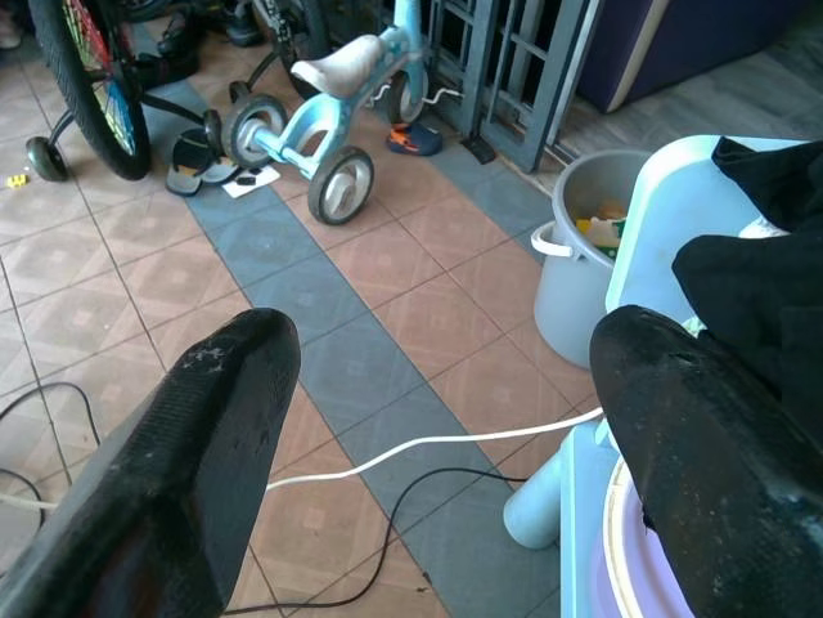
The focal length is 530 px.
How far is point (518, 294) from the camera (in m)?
1.080
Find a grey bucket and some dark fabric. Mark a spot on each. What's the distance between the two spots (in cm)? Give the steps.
Grey bucket: at (570, 305), depth: about 88.7 cm
Dark fabric: at (727, 475), depth: about 6.3 cm
Gap in the image plane: about 22.1 cm
Depth gap = 88.7 - 6.3 = 82.4 cm
Straight-line distance = sqrt(gap in the image plane^2 + depth gap^2) = sqrt(22.1^2 + 82.4^2) = 85.3 cm
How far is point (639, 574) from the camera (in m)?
0.332
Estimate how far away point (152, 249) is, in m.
1.098
